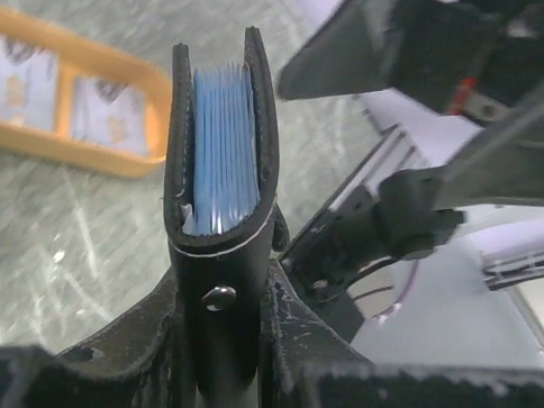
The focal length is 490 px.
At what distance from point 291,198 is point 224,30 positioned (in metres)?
0.23

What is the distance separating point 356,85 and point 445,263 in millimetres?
570

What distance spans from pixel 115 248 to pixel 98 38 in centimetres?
21.4

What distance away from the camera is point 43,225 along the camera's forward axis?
0.37m

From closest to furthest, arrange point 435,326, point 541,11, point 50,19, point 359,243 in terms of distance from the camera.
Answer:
point 541,11, point 50,19, point 359,243, point 435,326

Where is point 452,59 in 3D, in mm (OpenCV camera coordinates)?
(86, -69, 234)

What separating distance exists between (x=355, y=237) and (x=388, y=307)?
0.12 metres

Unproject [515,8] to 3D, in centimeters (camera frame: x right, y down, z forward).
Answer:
(10.9, -8.7, 22.0)

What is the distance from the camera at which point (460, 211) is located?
474mm

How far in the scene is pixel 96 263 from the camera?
0.39 metres

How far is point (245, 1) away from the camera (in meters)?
0.65

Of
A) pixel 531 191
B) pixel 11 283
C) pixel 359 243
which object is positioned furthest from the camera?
pixel 359 243

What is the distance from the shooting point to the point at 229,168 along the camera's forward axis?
95 millimetres

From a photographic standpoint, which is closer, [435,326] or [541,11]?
[541,11]

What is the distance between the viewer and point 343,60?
0.23 metres

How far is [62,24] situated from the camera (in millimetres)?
448

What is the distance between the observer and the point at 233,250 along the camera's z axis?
0.08 metres

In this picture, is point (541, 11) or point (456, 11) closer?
point (541, 11)

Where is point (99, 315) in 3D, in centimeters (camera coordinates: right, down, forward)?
(-13.6, 8.8, 37.5)

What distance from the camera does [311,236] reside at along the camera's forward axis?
1.848ft

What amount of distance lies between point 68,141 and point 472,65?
284 millimetres

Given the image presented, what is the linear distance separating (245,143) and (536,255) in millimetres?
799

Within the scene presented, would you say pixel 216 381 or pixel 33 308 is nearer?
pixel 216 381
